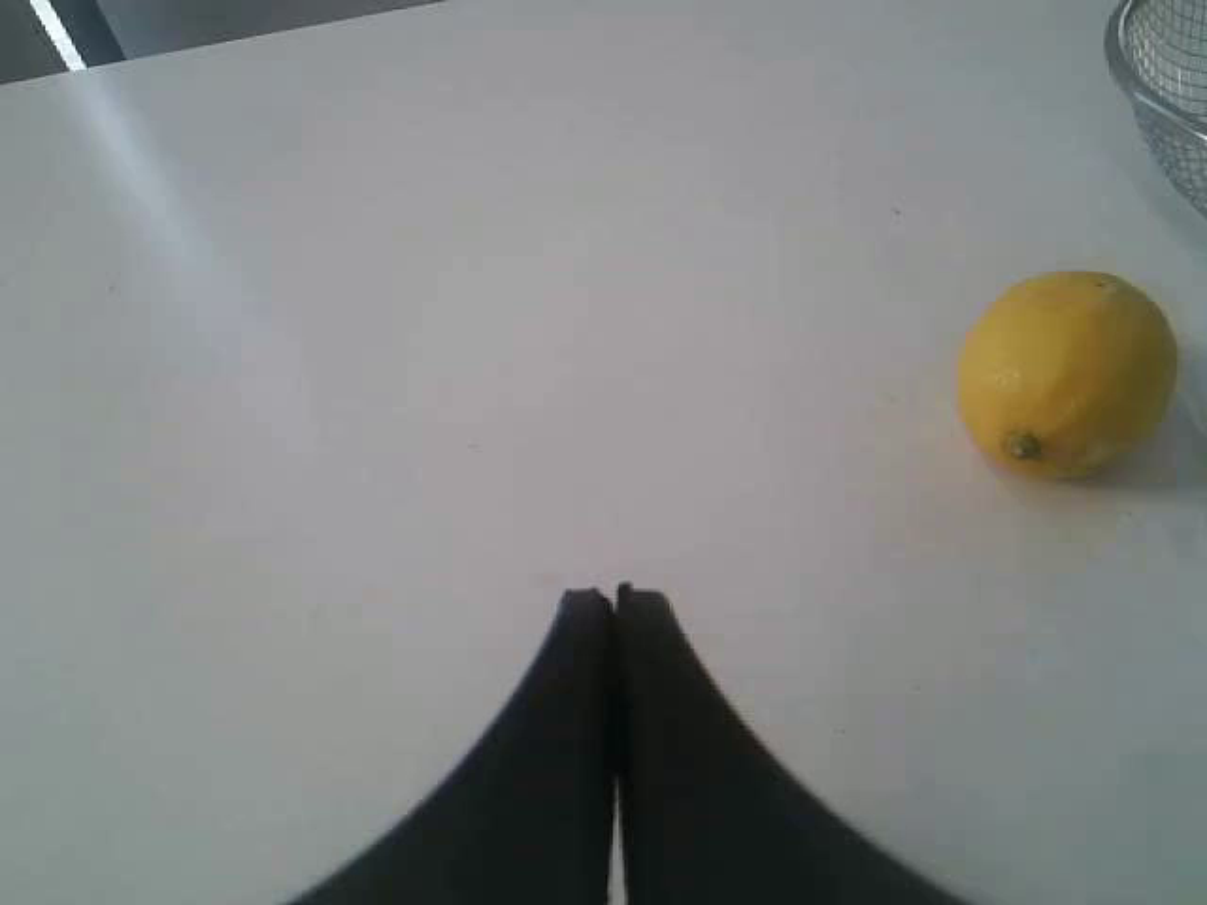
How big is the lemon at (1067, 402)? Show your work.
Actual size ≈ 5.9 cm
Edges: (1067, 272), (1067, 479)
Size in pixels = 479 − 272 = 207 px
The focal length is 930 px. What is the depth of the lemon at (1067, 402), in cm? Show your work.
Depth = focal length × actual size ÷ size in pixels = 930 × 5.9 ÷ 207 = 26.5 cm
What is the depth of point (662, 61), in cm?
54.3
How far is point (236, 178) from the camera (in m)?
0.516
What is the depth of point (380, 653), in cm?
27.0
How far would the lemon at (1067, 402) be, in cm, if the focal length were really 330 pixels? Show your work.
Depth = focal length × actual size ÷ size in pixels = 330 × 5.9 ÷ 207 = 9.4 cm
